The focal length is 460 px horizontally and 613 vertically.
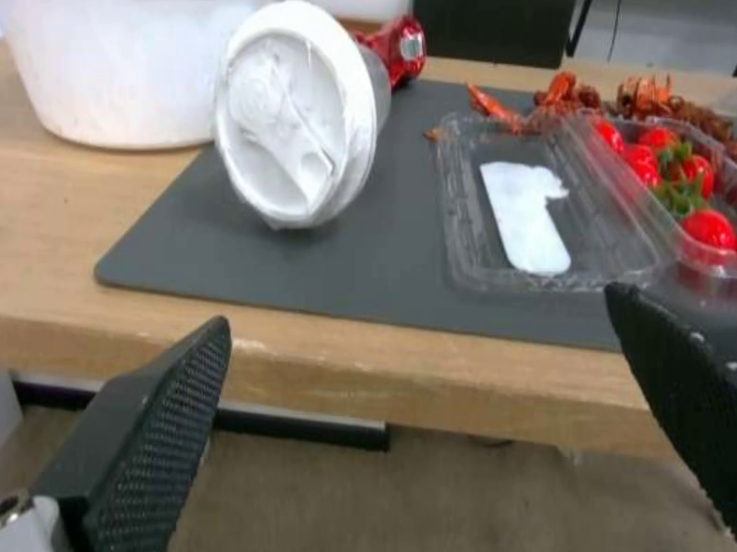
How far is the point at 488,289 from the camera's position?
8.74 inches

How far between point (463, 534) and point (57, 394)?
3.346ft

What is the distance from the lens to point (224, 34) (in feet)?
1.031

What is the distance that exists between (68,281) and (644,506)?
1.206m

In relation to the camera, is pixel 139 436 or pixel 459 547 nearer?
pixel 139 436

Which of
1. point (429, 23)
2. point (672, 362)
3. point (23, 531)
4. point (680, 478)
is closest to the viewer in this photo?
point (23, 531)

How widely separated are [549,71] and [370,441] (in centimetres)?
74.4

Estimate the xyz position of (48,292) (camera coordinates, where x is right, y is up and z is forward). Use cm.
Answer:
(-15.7, -0.6, 22.3)

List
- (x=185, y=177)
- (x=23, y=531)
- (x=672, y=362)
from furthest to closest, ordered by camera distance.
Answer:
1. (x=185, y=177)
2. (x=672, y=362)
3. (x=23, y=531)

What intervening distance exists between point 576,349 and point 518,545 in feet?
2.895

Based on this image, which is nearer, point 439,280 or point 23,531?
point 23,531

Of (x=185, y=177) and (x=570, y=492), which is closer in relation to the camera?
(x=185, y=177)

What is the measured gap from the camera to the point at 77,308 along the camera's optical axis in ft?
0.708

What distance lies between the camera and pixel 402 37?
48.0 cm

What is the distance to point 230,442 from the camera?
109.4 centimetres

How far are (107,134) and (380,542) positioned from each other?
2.677ft

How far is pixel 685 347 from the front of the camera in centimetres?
8.5

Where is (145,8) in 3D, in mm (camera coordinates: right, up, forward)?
(-139, 125, 281)

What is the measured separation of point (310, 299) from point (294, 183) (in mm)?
46

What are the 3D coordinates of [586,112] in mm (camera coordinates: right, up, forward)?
(181, 102, 370)

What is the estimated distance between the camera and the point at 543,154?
1.149 ft

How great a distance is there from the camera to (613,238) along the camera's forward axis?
25.0 cm

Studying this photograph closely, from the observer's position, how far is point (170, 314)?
0.213 m
